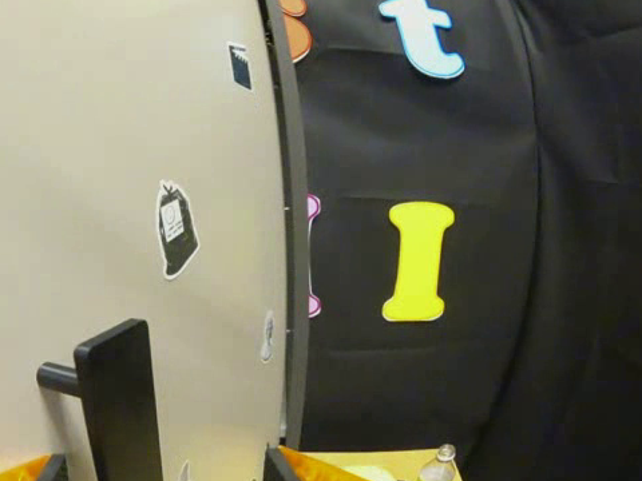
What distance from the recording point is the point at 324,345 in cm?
111.5

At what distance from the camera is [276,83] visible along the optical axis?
424 millimetres

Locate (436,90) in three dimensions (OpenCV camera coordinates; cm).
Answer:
(33.5, -44.2, 107.4)

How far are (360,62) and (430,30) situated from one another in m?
0.255

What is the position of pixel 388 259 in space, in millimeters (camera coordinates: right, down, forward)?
(174, 52, 1105)

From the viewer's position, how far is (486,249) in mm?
1121

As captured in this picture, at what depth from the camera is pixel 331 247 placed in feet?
3.569

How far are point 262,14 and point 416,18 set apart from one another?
84.5cm

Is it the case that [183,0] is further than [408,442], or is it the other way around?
[408,442]

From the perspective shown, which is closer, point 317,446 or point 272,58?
point 272,58

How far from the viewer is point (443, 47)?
1066mm

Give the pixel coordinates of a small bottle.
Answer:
[435, 477]

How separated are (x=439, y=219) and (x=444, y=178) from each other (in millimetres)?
119

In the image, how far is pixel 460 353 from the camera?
1151 millimetres

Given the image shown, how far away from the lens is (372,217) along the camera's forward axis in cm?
109.0

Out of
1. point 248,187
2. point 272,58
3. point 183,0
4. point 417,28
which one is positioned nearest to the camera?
point 183,0

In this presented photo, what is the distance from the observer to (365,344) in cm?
112.6

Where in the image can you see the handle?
[123, 450]

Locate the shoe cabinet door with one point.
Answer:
(80, 170)

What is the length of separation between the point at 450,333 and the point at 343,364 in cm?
30.9
